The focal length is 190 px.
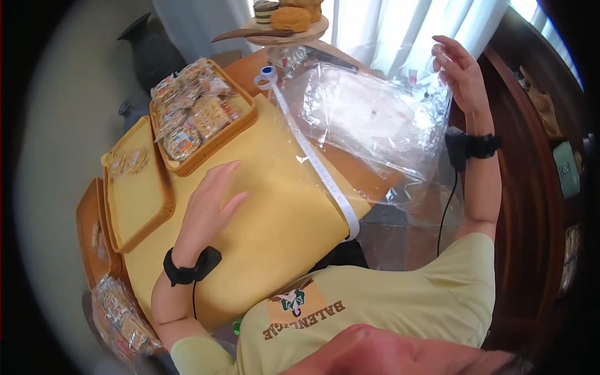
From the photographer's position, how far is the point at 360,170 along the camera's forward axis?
37.6 centimetres

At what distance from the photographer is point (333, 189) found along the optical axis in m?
0.357

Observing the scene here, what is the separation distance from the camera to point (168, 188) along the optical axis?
1.164ft

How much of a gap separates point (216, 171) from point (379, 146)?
0.319 meters

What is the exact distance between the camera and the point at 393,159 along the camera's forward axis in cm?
37.1

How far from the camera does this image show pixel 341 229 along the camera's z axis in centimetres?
33.8

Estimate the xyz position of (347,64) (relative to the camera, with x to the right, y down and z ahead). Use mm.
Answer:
(123, -339, 466)

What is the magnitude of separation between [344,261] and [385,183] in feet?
0.791

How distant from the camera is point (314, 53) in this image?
0.490 m

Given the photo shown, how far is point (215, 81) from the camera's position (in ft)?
1.327

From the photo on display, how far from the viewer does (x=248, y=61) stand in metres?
0.512

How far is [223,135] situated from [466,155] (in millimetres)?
455

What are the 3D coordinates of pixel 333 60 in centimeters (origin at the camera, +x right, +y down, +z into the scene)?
(8.3, -35.7, 47.3)

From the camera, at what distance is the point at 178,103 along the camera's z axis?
15.01 inches

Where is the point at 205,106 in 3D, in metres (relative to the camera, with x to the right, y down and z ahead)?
(-0.217, -0.168, 0.355)

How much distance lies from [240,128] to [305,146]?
154mm

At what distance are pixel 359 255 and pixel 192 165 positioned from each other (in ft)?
1.674
